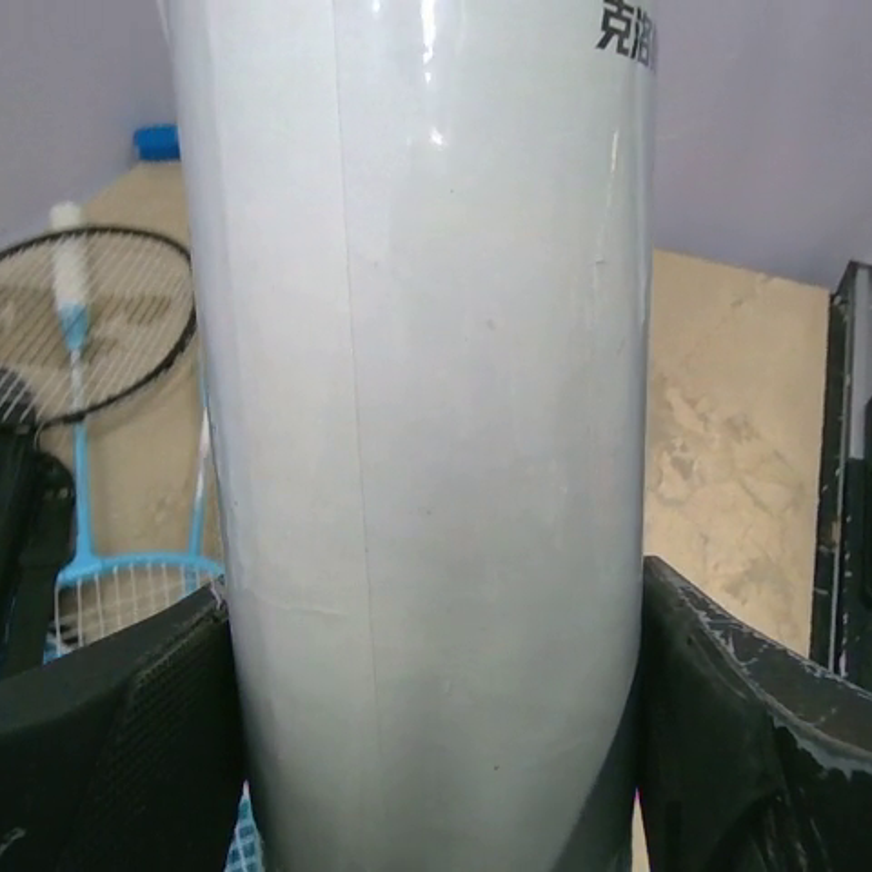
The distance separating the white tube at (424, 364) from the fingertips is 2.9 inches.
